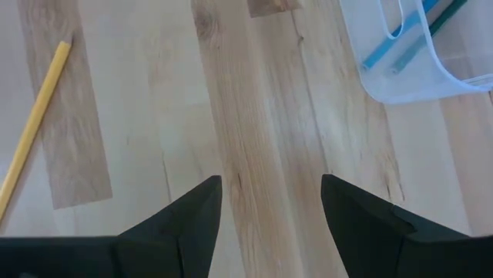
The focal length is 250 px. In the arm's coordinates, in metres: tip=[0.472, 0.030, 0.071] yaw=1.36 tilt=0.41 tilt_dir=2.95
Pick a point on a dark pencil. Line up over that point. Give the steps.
Dark pencil: at (435, 28)
Where the gripper would land: (262, 170)
Offset right in the image: about 0.132 m
Offset up in the image: about 0.108 m
Image right, in the arm's axes = (cos(yaw), sin(yaw)) = (cos(1.36), sin(1.36)) = (0.209, 0.978)
Image up, in the arm's axes = (-sin(yaw), cos(yaw)) = (-0.978, 0.209)
Move = offset right * image right + offset up * image up = 0.132 * (0.209, 0.978) + 0.108 * (-0.978, 0.209) = (-0.078, 0.152) m
New position = tip + move = (0.472, 0.030) + (-0.078, 0.152) = (0.394, 0.182) m
Distance to move = sqrt((-0.078)^2 + 0.152^2) = 0.171 m
Lined up before the move (within 0.02 m)? 0.171 >= 0.02, so no
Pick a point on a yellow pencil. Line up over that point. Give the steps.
Yellow pencil: at (31, 132)
Where the gripper would land: (262, 170)
Offset right in the image: about -0.175 m
Offset up in the image: about 0.029 m
Image right, in the arm's axes = (cos(yaw), sin(yaw)) = (cos(1.36), sin(1.36)) = (0.209, 0.978)
Image up, in the arm's axes = (-sin(yaw), cos(yaw)) = (-0.978, 0.209)
Move = offset right * image right + offset up * image up = -0.175 * (0.209, 0.978) + 0.029 * (-0.978, 0.209) = (-0.065, -0.165) m
New position = tip + move = (0.472, 0.030) + (-0.065, -0.165) = (0.407, -0.135) m
Distance to move = sqrt((-0.065)^2 + (-0.165)^2) = 0.177 m
Lined up before the move (within 0.02 m)? 0.177 >= 0.02, so no
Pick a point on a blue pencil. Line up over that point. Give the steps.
Blue pencil: at (380, 54)
Where the gripper would land: (262, 170)
Offset right in the image: about 0.091 m
Offset up in the image: about 0.089 m
Image right, in the arm's axes = (cos(yaw), sin(yaw)) = (cos(1.36), sin(1.36)) = (0.209, 0.978)
Image up, in the arm's axes = (-sin(yaw), cos(yaw)) = (-0.978, 0.209)
Move = offset right * image right + offset up * image up = 0.091 * (0.209, 0.978) + 0.089 * (-0.978, 0.209) = (-0.068, 0.108) m
New position = tip + move = (0.472, 0.030) + (-0.068, 0.108) = (0.404, 0.138) m
Distance to move = sqrt((-0.068)^2 + 0.108^2) = 0.128 m
Lined up before the move (within 0.02 m)? 0.128 >= 0.02, so no
